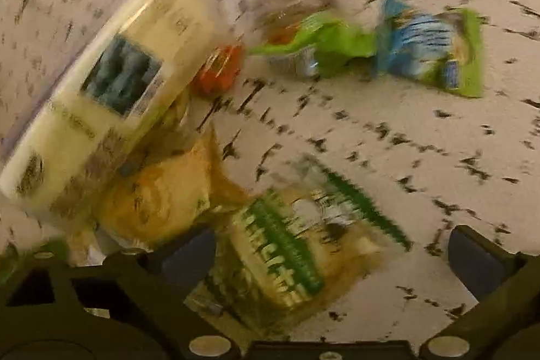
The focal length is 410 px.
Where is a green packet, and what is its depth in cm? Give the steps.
Position in the image: (323, 43)
Endpoints: (301, 20), (328, 76)
Apparent size = √((328 - 301)² + (76 - 20)²) = 62 px
Actual size ≈ 2.9 cm
Distance from the camera = focal length × actual size / apparent size = 410 × 2.9 / 62 = 19.2 cm
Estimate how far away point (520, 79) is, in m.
0.176
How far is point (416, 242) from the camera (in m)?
0.152
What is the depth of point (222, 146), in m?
0.191
